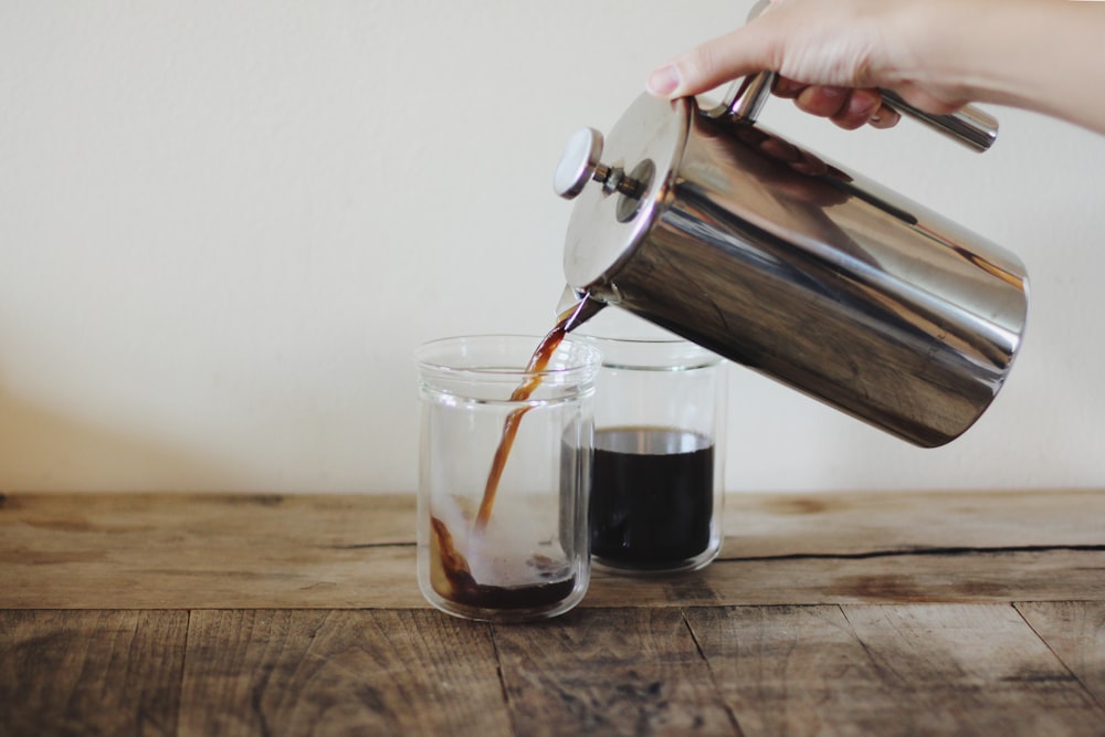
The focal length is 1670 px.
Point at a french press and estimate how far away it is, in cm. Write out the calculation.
Position in the image: (793, 262)
Endpoints: (561, 159), (1012, 361)
Apparent size = √((1012 − 561)² + (361 − 159)²) = 494 px
Real size ≈ 19.3 cm
Depth = focal length × real size ÷ apparent size = 1670 × 19.3 ÷ 494 = 65.2 cm
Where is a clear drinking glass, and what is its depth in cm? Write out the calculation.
Position in the image: (530, 487)
Endpoints: (502, 620), (504, 337)
Apparent size = √((504 − 502)² + (620 − 337)²) = 283 px
Real size ≈ 12.0 cm
Depth = focal length × real size ÷ apparent size = 1670 × 12.0 ÷ 283 = 70.8 cm
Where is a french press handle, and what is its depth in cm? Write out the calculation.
Position in the image: (947, 125)
Endpoints: (726, 94), (996, 127)
Apparent size = √((996 − 726)² + (127 − 94)²) = 272 px
Real size ≈ 11.4 cm
Depth = focal length × real size ÷ apparent size = 1670 × 11.4 ÷ 272 = 70.0 cm
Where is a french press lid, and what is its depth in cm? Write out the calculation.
Position in the image: (618, 183)
Endpoints: (569, 283), (664, 99)
Apparent size = √((664 − 569)² + (283 − 99)²) = 207 px
Real size ≈ 7.9 cm
Depth = focal length × real size ÷ apparent size = 1670 × 7.9 ÷ 207 = 63.7 cm
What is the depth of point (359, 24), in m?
0.812
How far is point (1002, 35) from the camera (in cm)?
64.9
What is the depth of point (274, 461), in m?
0.865
